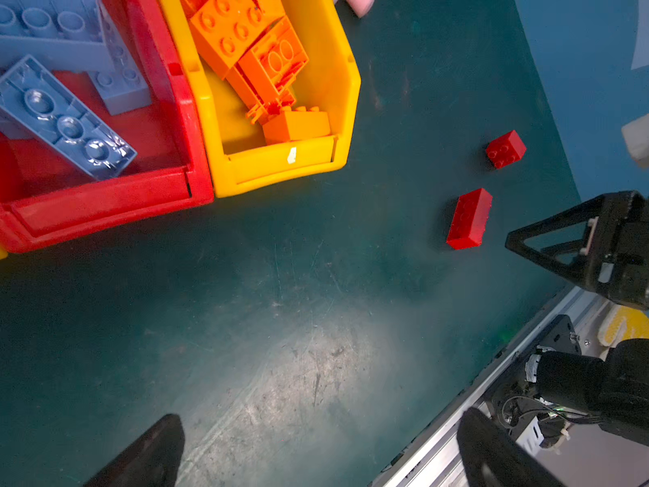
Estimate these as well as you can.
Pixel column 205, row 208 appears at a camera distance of 22.6 cm.
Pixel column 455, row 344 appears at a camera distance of 32.2 cm.
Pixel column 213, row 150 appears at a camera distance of 17.3 cm.
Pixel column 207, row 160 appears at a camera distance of 17.7 cm.
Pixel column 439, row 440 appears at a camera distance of 29.2 cm.
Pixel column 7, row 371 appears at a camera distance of 16.2 cm.
